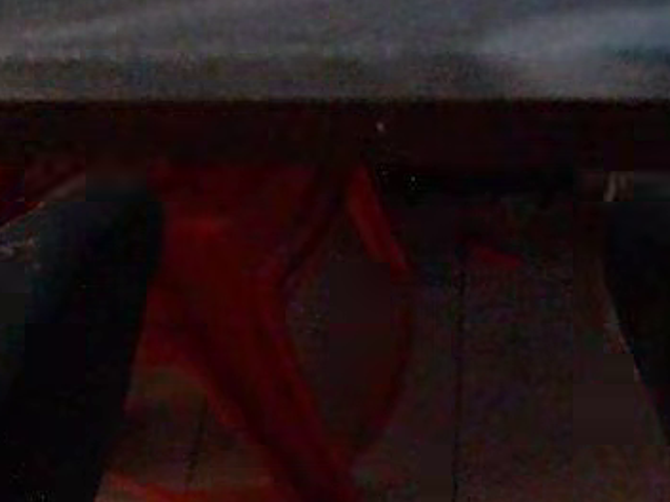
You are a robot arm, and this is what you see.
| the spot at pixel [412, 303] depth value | 87 centimetres. |
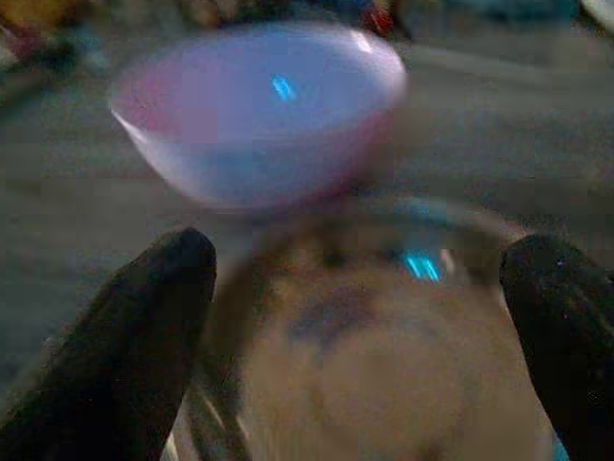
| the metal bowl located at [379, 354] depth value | 16 centimetres. |
